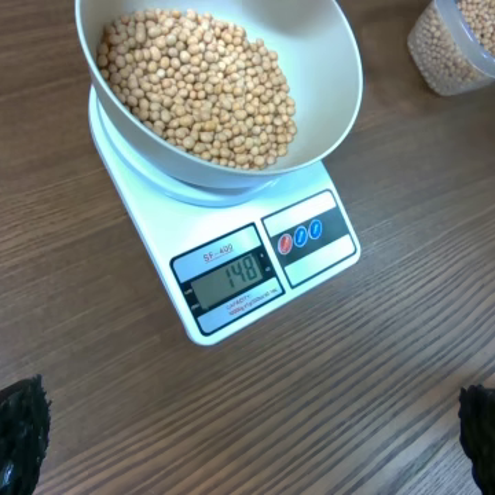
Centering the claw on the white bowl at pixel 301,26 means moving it 2.5 centimetres right and 7.5 centimetres up.
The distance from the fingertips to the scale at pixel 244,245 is 21.5 centimetres.
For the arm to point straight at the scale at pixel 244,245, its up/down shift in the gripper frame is 6.1 centimetres down.
